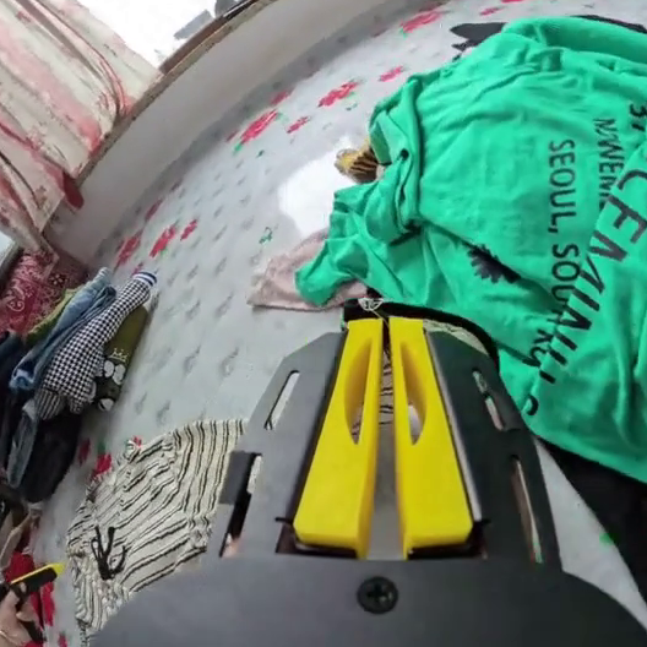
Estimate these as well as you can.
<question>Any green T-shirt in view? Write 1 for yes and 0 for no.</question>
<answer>1</answer>
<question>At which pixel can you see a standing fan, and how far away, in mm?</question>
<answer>Not in frame</answer>
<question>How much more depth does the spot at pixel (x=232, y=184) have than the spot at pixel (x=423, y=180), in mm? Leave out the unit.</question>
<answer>623</answer>
